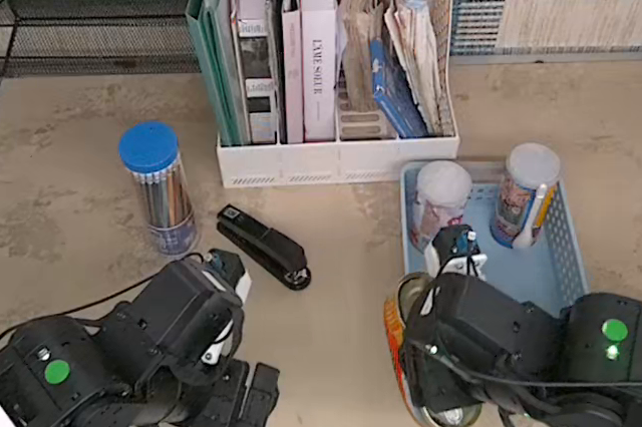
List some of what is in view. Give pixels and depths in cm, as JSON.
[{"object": "green folder", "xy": [211, 7], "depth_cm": 84.7}, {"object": "white file organizer box", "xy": [339, 34], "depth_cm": 95.7}, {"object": "pink book", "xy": [312, 87], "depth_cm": 101.3}]
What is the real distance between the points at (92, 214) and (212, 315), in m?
0.57
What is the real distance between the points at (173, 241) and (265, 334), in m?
0.17
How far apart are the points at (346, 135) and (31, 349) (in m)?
0.71
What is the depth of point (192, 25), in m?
0.85
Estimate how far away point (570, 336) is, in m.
0.50
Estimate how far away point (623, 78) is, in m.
1.23
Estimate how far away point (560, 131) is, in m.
1.15
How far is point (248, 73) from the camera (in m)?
0.99
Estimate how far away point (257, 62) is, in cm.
97.5
